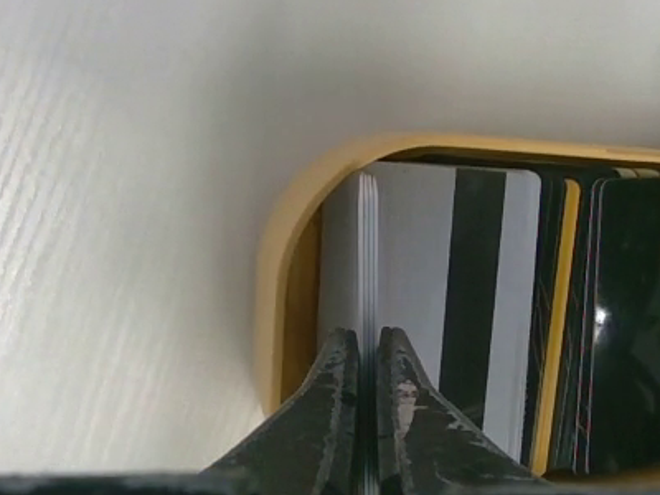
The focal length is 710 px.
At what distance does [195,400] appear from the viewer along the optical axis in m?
0.206

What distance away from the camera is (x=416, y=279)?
18.8 cm

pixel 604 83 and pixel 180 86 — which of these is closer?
pixel 180 86

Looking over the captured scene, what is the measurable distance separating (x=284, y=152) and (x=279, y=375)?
61mm

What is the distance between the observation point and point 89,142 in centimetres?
18.7

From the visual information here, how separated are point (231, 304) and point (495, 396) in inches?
3.05

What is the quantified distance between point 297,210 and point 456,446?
3.93 inches

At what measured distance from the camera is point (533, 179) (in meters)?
0.179

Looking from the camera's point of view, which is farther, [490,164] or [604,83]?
[604,83]

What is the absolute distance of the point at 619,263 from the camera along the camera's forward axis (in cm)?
18.9

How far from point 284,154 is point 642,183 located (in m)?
0.098

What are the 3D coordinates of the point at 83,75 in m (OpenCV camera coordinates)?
(-0.062, -0.043, 0.184)

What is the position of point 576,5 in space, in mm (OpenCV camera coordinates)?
(76, -74, 214)

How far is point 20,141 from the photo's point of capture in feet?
0.601

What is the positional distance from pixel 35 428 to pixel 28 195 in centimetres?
6.3

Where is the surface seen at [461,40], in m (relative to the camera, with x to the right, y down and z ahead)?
(0.039, -0.060, 0.207)

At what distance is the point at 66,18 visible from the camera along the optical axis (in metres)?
0.181

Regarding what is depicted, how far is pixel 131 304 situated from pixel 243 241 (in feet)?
0.113

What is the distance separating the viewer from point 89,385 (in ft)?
0.650

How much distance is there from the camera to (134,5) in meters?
0.184

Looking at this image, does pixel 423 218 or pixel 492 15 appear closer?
pixel 423 218
